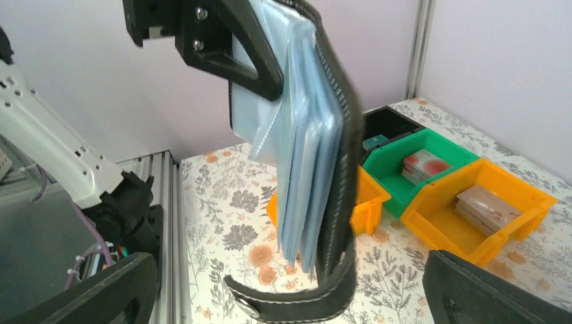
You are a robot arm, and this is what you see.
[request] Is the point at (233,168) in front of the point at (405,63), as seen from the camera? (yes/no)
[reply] Yes
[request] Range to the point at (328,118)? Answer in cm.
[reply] 11.9
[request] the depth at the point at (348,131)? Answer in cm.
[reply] 11.7
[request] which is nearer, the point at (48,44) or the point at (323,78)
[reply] point at (323,78)
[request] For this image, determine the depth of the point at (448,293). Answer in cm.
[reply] 7.0
